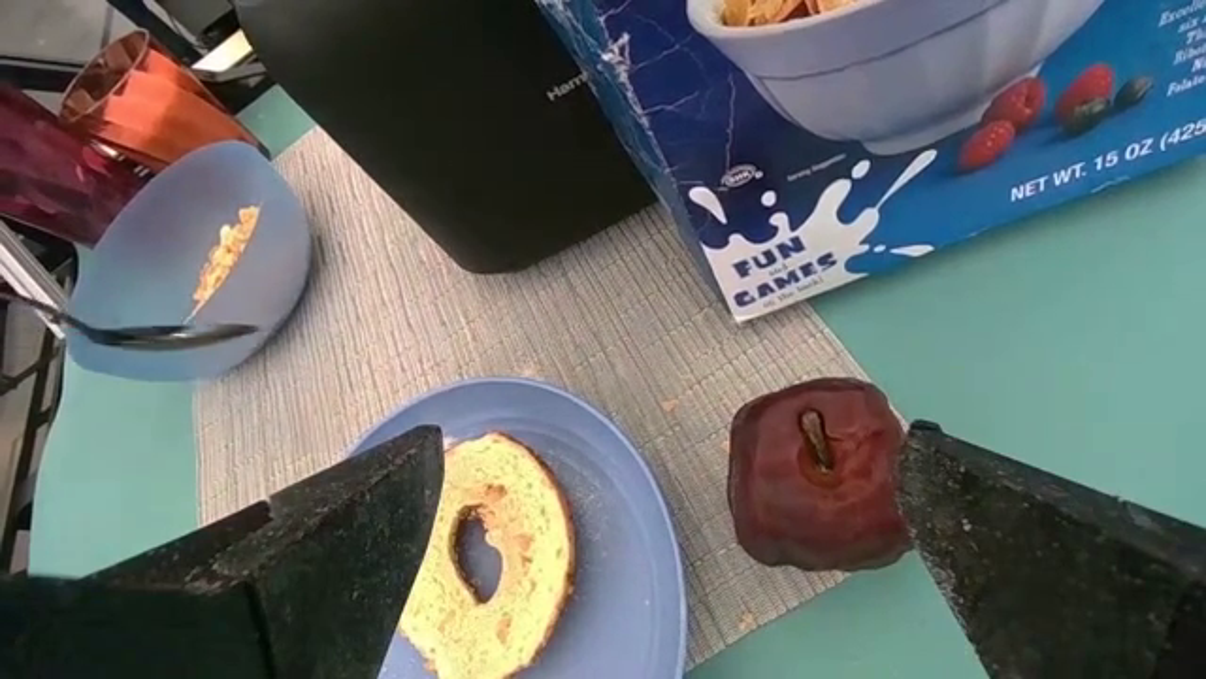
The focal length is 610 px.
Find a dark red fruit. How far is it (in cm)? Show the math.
Location: (816, 478)
Edge pixels: (810, 381), (823, 571)
Size in pixels = √((823 - 810)² + (571 - 381)²) = 190 px
Physical size ≈ 5.5 cm
Distance from the camera = focal length · physical size / size in pixels = 610 · 5.5 / 190 = 17.7 cm
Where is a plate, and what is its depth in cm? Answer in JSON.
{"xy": [632, 564], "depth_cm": 23.8}
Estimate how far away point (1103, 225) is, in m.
0.233
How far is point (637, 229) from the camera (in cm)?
32.3
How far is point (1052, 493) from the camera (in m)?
0.074
